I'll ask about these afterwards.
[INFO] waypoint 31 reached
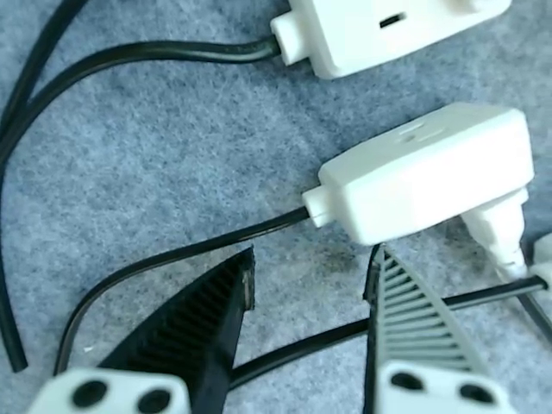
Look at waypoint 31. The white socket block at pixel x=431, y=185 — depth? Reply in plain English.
Somewhere near 95 millimeters.
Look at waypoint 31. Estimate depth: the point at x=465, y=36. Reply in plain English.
That's 114 millimeters.
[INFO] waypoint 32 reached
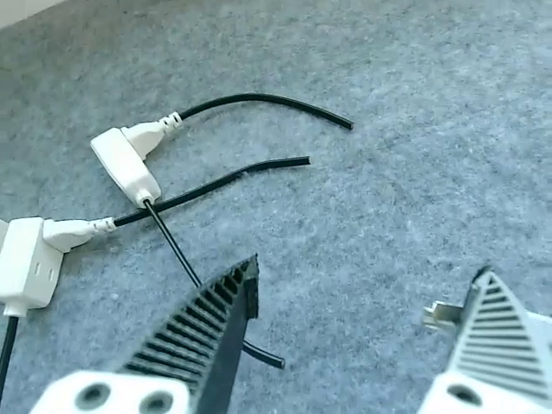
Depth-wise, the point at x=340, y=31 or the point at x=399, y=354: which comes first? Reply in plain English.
I'd say the point at x=399, y=354.
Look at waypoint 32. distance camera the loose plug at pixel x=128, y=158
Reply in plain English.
Looks like 234 millimeters.
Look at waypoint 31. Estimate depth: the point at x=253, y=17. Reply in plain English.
Around 108 millimeters.
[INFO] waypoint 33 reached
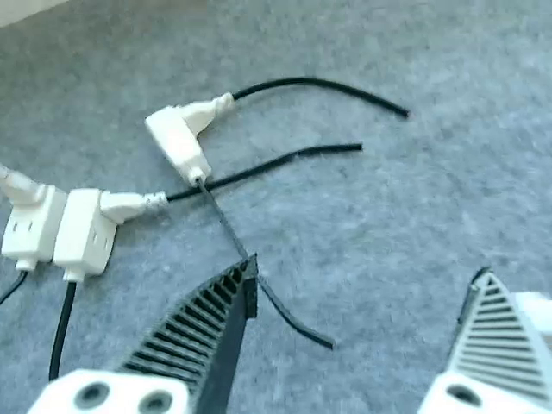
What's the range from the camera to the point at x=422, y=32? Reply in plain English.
261 millimeters or so.
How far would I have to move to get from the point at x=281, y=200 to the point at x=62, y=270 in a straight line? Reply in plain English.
I'd say 149 millimeters.
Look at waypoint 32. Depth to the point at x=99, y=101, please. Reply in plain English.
It's about 294 millimeters away.
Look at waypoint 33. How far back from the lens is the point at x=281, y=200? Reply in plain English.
236 millimeters from the camera.
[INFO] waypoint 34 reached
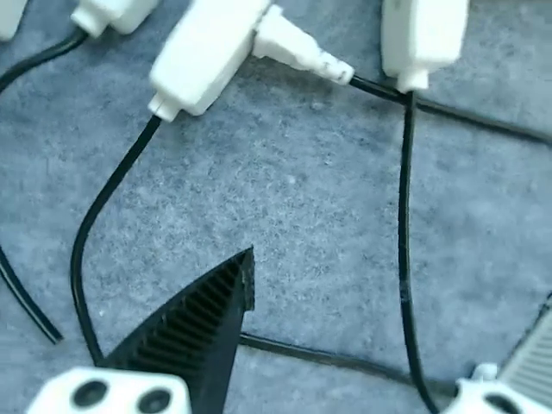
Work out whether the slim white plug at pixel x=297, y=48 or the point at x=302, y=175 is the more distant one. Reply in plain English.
It's the point at x=302, y=175.
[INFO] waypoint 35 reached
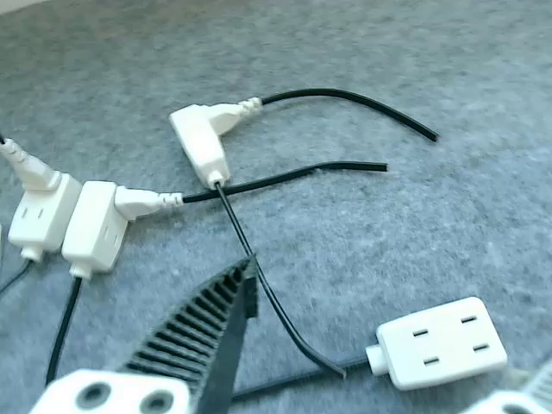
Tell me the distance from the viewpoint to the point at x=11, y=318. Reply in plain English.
The depth is 226 millimeters.
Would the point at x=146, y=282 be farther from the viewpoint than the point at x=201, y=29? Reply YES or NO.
NO
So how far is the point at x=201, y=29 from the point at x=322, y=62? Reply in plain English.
Straight line: 96 millimeters.
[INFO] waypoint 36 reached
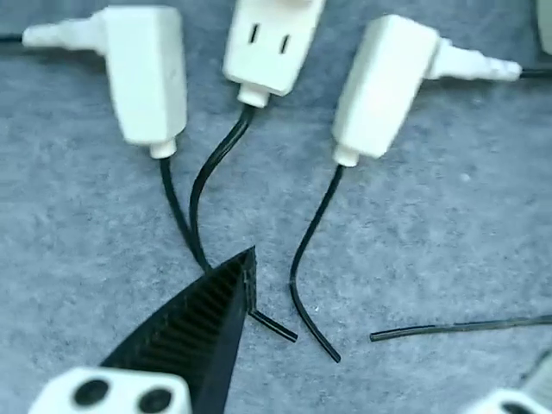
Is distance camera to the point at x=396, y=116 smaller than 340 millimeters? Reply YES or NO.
YES
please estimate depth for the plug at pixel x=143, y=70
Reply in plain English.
About 141 millimeters.
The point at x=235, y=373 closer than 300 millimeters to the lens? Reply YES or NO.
YES
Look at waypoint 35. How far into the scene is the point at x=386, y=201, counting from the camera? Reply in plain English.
Somewhere near 211 millimeters.
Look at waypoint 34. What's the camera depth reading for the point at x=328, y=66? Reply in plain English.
That's 146 millimeters.
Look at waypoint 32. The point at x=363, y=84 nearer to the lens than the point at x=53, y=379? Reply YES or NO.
NO
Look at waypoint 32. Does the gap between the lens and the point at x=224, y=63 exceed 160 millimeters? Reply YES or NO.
YES
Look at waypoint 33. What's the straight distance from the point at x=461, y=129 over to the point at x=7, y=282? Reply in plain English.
Around 303 millimeters.
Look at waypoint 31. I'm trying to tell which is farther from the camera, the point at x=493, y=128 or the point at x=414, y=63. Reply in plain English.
The more distant is the point at x=414, y=63.
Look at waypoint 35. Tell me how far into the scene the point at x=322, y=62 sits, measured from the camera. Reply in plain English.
I'd say 253 millimeters.
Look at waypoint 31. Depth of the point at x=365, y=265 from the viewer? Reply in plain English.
About 131 millimeters.
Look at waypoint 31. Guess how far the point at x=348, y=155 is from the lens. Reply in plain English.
Close to 113 millimeters.
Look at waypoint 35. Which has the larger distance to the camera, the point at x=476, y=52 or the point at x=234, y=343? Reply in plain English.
The point at x=476, y=52 is more distant.
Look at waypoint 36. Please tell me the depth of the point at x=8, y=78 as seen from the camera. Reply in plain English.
The depth is 172 millimeters.
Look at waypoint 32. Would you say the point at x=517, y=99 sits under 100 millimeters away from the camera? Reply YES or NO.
NO
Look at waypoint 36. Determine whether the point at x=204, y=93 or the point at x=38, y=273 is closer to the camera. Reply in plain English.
Should be the point at x=204, y=93.
